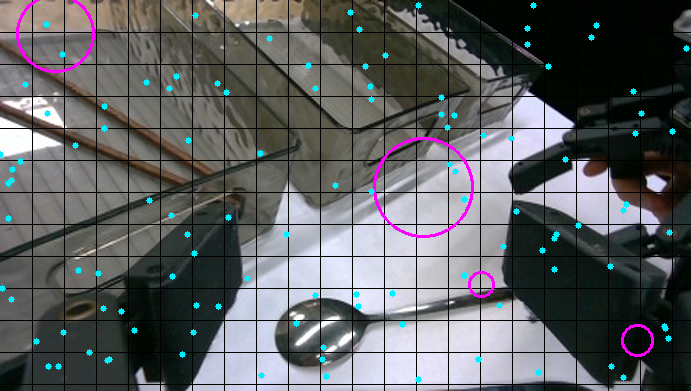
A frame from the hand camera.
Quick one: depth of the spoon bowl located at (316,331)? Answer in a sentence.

It's 19.7 cm away.

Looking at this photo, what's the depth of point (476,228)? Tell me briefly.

30.0 cm from the camera.

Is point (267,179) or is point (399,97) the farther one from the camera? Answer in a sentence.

The more distant is point (399,97).

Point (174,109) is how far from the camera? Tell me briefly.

27.8 cm.

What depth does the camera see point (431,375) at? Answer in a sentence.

It's 20.3 cm away.

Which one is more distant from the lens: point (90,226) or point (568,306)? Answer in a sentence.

That would be point (90,226).

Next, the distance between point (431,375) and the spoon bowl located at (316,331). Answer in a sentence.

The distance is about 7.2 cm.

